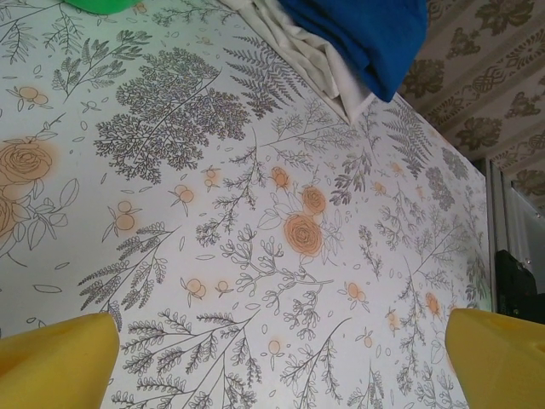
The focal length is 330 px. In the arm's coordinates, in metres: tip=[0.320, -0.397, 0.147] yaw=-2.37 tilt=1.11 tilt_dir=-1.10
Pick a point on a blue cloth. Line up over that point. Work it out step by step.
Blue cloth: at (377, 34)
Going straight down, the gripper lands at: (168, 373)
Gap right in the image ≈ 0.137 m
Gap up in the image ≈ 0.310 m
Image right, in the arm's axes = (cos(yaw), sin(yaw)) = (cos(-2.37), sin(-2.37)) = (-0.717, -0.697)
Image up, in the arm's axes = (-sin(yaw), cos(yaw)) = (0.697, -0.717)
Move = gap right × image right + gap up × image up = 0.137 × (-0.717, -0.697) + 0.310 × (0.697, -0.717) = (0.118, -0.318) m
Target = tip + move = (0.320, -0.397) + (0.118, -0.318) = (0.438, -0.715) m
Distance to move = √(0.118² + (-0.318)²) = 0.339 m
Lined up before moving (within 0.02 m)? 0.339 ≥ 0.02, so no
